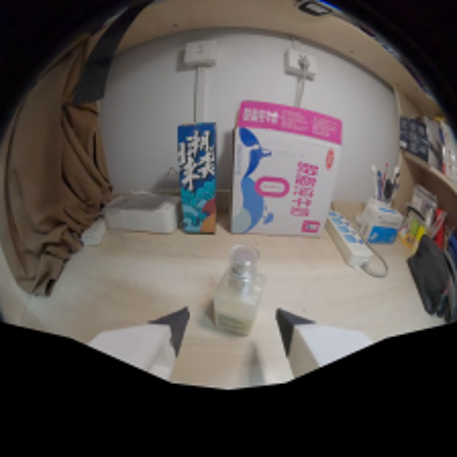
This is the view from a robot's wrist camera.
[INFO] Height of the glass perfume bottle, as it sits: 11.3 centimetres
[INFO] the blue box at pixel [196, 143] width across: 6.8 centimetres
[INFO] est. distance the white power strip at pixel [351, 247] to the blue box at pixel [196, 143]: 37.1 centimetres
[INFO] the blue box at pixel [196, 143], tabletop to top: 22.3 centimetres
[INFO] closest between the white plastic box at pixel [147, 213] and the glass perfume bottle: the glass perfume bottle
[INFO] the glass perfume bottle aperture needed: 4.1 centimetres
